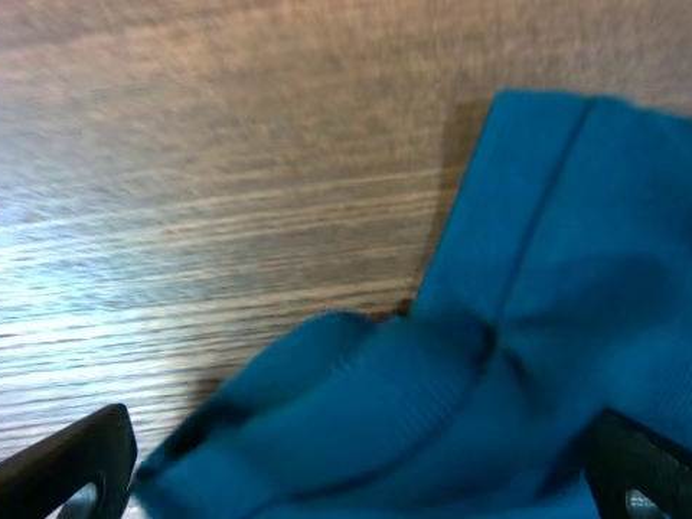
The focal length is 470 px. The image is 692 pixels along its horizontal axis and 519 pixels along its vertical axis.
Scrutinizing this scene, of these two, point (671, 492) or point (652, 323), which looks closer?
point (671, 492)

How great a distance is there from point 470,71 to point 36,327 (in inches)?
4.76

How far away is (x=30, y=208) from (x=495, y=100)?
0.114m

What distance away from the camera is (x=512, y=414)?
0.101 meters

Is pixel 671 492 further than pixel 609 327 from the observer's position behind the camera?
No

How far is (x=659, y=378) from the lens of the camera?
3.86 inches

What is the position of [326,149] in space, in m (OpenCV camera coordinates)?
(-0.004, -0.026, 0.111)

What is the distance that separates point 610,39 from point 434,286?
7.2cm

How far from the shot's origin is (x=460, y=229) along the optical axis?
107 millimetres

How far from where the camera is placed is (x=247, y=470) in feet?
0.353

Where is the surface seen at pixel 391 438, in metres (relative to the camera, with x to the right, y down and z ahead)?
(0.010, 0.040, 0.104)

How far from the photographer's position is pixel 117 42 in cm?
11.5

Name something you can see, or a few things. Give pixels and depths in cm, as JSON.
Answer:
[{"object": "blue fabric", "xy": [603, 289], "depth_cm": 10.2}]

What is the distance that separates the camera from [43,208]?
116mm

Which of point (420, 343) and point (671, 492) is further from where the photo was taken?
point (420, 343)

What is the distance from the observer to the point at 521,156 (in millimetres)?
105

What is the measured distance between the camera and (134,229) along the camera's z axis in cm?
11.4

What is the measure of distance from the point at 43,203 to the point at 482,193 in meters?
0.105
